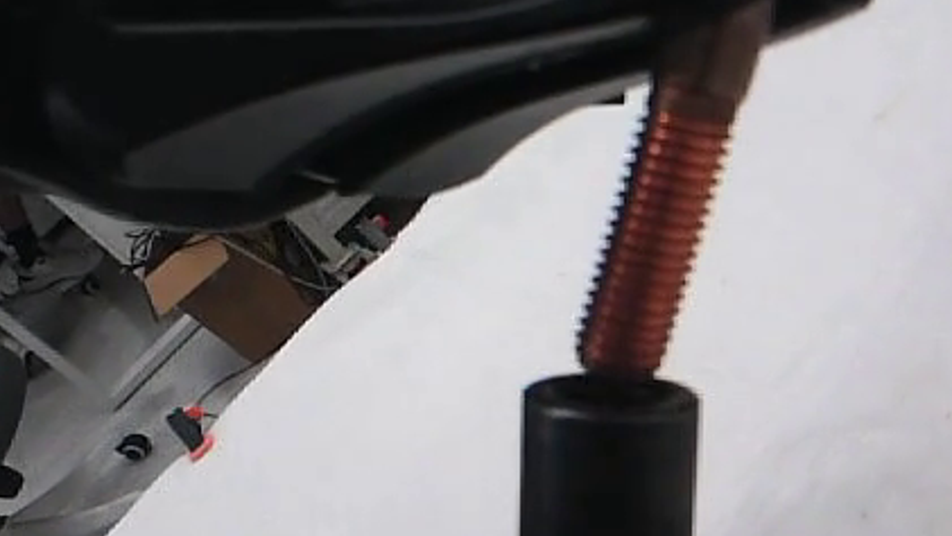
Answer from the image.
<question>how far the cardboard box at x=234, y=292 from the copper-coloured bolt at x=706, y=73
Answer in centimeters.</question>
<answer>Around 231.5 centimeters, point to point.</answer>
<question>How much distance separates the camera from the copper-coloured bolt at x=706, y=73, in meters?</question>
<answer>Somewhere near 0.103 meters.</answer>
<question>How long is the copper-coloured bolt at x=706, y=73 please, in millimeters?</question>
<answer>Somewhere around 36 millimeters.</answer>
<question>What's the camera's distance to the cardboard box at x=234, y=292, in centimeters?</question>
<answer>Around 228.8 centimeters.</answer>
